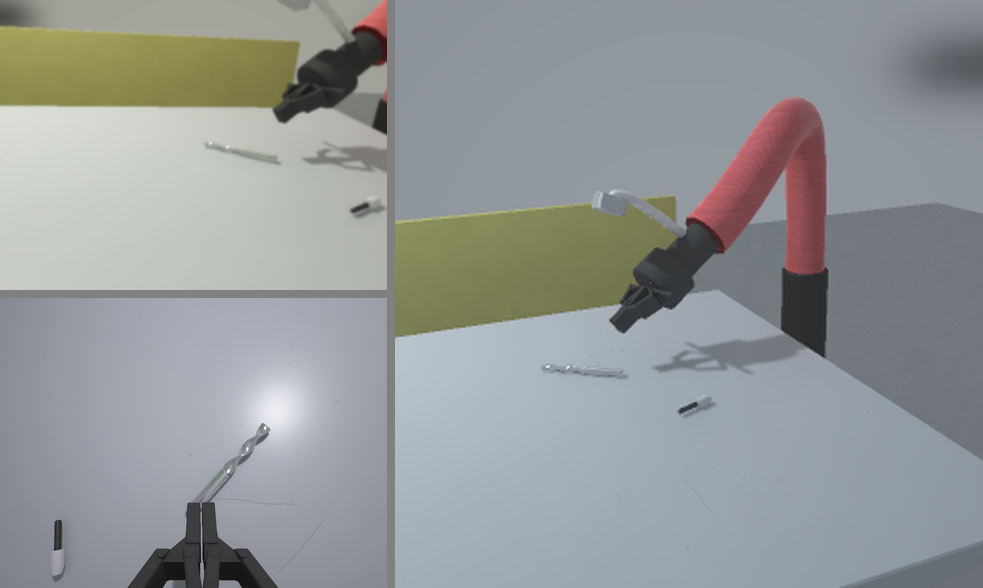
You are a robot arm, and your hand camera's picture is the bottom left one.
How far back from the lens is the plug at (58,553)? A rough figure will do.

21 cm

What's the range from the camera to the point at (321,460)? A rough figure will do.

21 cm

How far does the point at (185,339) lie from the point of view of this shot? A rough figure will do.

30 cm

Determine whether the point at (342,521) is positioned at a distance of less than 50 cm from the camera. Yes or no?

Yes

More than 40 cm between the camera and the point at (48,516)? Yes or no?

No

